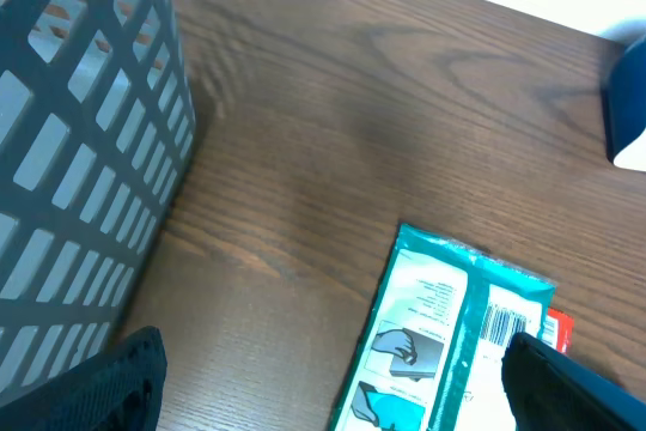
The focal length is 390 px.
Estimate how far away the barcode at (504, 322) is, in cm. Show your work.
True span ~ 2.9 cm
Endpoints: (497, 345), (509, 310)
Span in the image = sqrt((509 - 497)**2 + (345 - 310)**2) = 37 px
Distance from the camera = focal length * true span / span in the image = 390 * 2.9 / 37 = 30.6 cm
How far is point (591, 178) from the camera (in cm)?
37.4
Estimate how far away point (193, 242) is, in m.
0.311
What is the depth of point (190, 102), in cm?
26.0
